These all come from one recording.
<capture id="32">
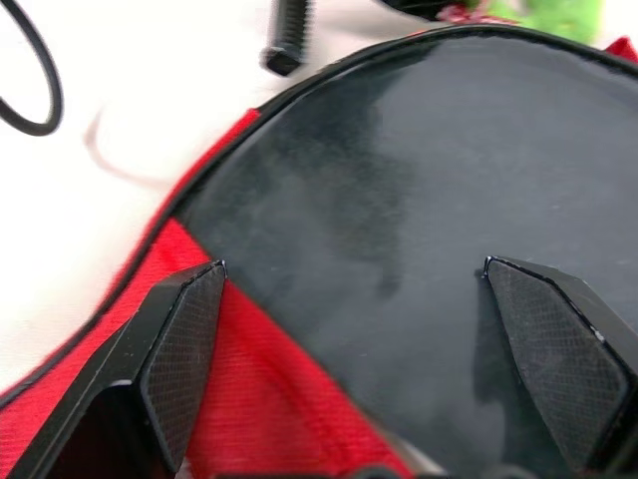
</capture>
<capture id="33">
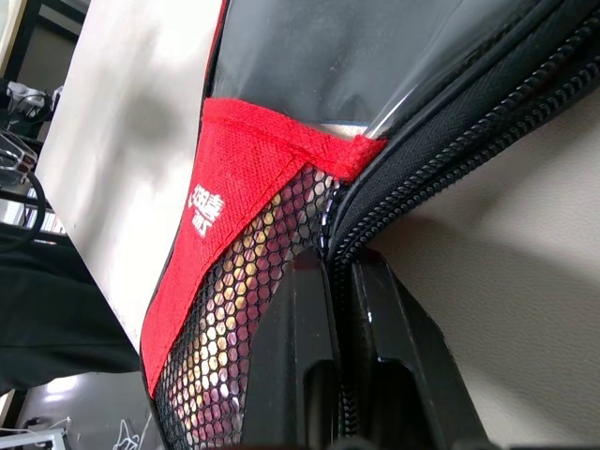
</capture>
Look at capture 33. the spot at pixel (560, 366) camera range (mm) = 80
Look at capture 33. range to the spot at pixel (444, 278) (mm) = 97
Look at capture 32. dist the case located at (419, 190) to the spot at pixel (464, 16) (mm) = 101
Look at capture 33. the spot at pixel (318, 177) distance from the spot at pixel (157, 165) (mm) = 194
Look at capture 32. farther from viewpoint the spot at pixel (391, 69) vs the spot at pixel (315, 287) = spot at pixel (391, 69)
